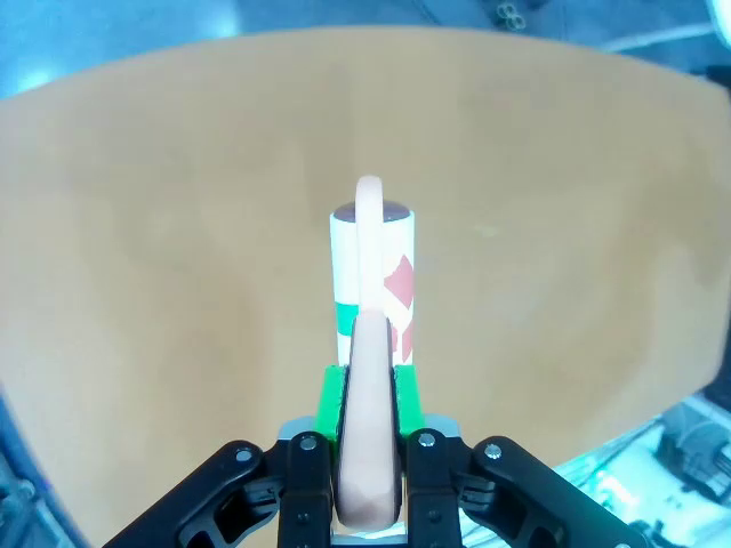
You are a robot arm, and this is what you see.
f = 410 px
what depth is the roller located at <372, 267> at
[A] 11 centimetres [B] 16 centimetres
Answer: [B] 16 centimetres
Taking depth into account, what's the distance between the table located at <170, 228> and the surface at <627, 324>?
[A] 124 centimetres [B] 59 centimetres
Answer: [B] 59 centimetres
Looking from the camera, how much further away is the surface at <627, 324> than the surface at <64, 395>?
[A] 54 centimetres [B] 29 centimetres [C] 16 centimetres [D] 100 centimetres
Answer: [C] 16 centimetres
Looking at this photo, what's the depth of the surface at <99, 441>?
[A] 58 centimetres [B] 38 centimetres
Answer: [B] 38 centimetres
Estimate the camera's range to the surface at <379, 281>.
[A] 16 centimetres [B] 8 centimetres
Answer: [A] 16 centimetres
